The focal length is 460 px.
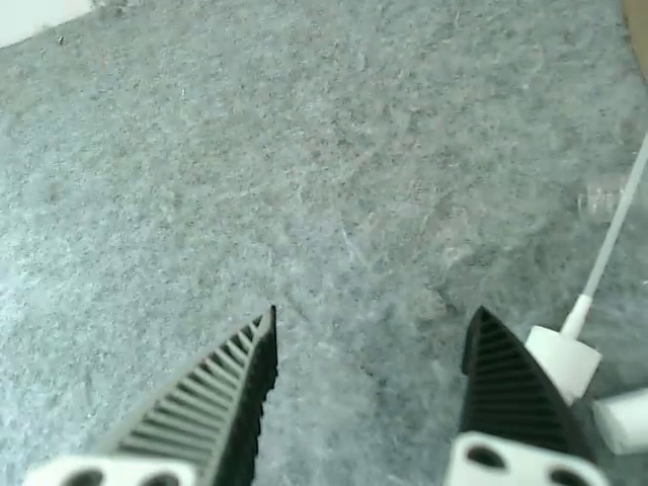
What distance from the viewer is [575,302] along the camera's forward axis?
165 mm

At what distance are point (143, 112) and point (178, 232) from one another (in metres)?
0.09

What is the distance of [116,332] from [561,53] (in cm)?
24.2

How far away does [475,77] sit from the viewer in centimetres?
21.4

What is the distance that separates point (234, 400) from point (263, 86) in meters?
0.20

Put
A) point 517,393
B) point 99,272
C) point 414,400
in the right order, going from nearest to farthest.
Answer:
point 517,393
point 414,400
point 99,272

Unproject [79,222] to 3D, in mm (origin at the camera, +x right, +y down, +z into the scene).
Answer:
(-134, -14, 252)

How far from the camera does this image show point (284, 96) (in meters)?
0.24

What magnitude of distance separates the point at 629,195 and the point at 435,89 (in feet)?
0.31

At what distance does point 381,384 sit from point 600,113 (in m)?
0.14

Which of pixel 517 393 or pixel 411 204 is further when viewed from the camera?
pixel 411 204

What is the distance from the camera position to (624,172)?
17.8 cm

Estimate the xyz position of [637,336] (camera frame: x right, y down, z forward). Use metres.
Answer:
(0.108, 0.031, 0.158)

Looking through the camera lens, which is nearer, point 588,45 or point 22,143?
point 588,45

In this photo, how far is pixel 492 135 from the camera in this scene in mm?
200

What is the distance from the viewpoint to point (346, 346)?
0.18 meters

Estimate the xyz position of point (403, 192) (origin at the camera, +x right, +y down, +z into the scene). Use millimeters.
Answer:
(36, -24, 202)

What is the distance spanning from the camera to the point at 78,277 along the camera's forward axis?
237 millimetres

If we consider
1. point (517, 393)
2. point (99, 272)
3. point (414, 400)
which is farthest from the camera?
point (99, 272)

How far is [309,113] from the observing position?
0.23 metres

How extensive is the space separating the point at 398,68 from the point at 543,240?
11.1 centimetres

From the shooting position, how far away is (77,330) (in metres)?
0.23
